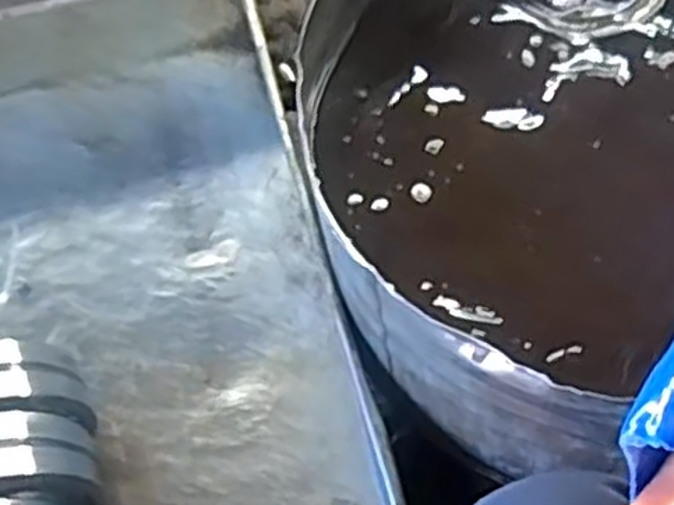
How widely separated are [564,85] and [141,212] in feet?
1.470

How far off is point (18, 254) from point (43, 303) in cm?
6.5

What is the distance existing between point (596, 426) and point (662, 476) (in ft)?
0.615

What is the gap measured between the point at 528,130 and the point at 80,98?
20.86 inches

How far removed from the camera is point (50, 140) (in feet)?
3.338

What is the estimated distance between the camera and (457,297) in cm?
65.2

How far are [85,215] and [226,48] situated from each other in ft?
0.790

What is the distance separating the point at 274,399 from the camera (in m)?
0.830

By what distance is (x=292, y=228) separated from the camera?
3.006 feet

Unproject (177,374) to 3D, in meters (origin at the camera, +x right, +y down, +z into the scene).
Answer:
(-0.145, 0.114, 0.866)

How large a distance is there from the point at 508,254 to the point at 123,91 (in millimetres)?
541

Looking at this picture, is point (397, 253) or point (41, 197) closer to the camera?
point (397, 253)

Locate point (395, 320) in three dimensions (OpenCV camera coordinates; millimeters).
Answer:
(41, 47, 626)

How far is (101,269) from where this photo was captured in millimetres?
936

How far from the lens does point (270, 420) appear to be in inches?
32.05

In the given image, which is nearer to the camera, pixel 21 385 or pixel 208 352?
pixel 21 385

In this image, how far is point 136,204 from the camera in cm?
96.8

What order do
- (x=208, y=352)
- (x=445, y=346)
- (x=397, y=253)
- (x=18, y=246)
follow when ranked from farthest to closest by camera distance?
(x=18, y=246) → (x=208, y=352) → (x=397, y=253) → (x=445, y=346)

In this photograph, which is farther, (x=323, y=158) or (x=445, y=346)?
(x=323, y=158)

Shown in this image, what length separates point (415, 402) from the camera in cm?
71.1

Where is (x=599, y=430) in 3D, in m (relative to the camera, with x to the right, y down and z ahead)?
(0.167, 0.113, 0.560)

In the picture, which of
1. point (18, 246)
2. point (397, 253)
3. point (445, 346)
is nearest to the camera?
point (445, 346)

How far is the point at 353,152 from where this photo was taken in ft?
2.434
